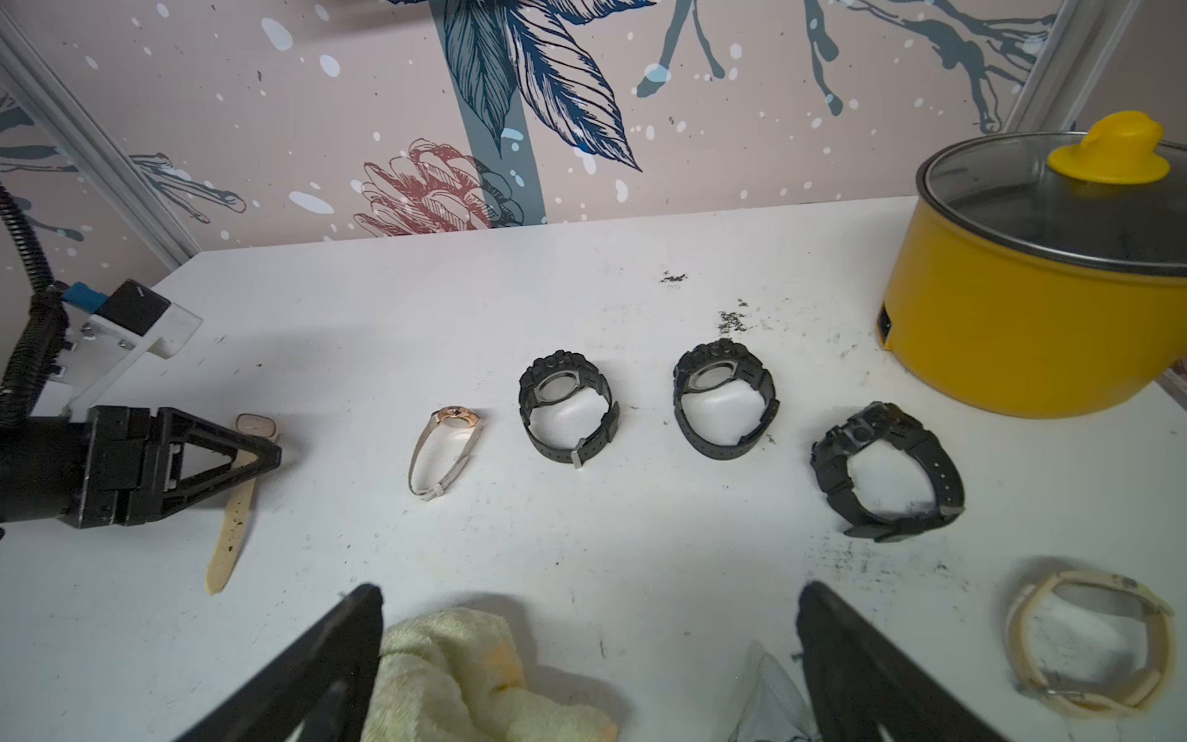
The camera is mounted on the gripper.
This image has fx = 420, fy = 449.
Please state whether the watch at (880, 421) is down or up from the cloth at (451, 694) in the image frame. Up.
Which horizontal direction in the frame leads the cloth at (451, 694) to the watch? Right.
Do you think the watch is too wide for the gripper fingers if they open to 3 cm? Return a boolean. True
